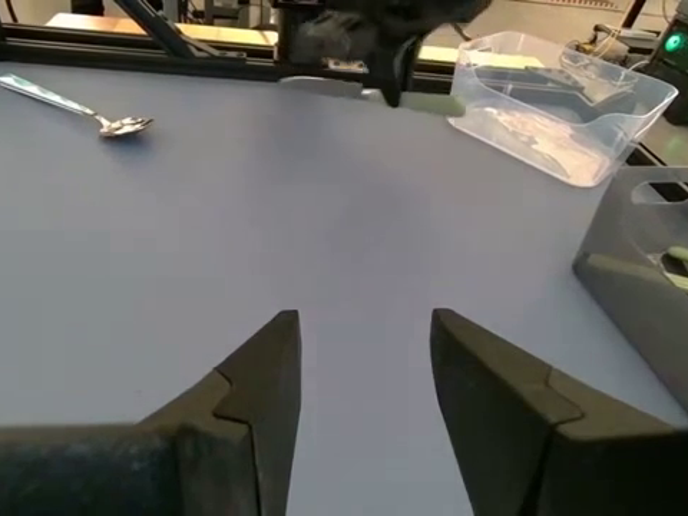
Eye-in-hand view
Estimate how far from the lens the spot at pixel [211, 50] is. In millimeters, please. 549
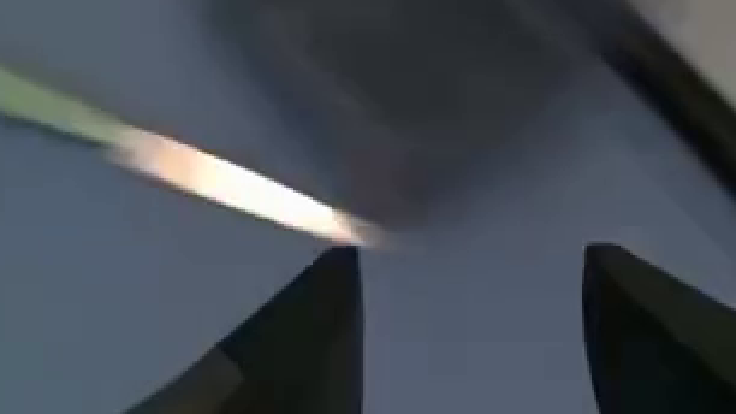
Estimate how far from the lens the spot at pixel [525, 407] is. In millimeters, please. 297
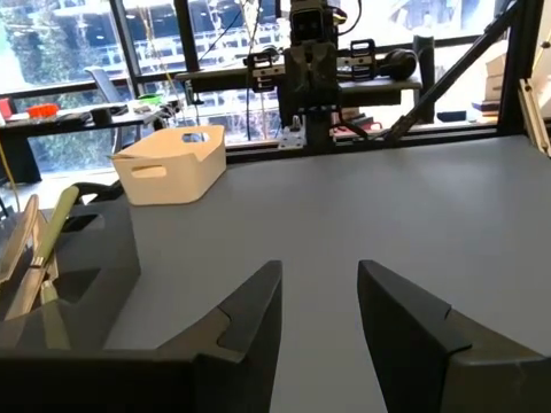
Estimate how far from the lens the spot at pixel [172, 115] is. In millimeters, please. 2187
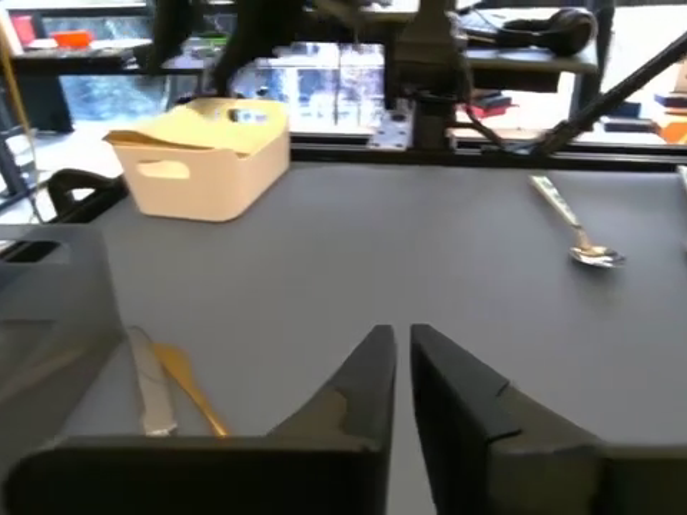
Estimate how far from the lens the spot at pixel [580, 130] is. In millimeters, please. 572
